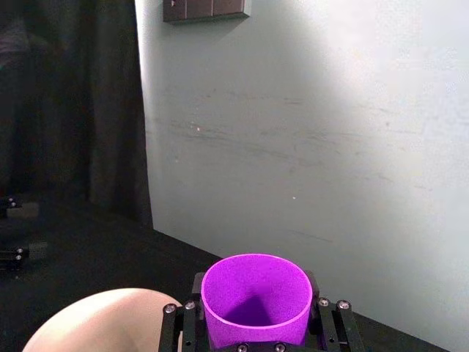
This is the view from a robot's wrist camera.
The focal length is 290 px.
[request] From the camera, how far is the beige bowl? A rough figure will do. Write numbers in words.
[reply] Three hundred three millimetres
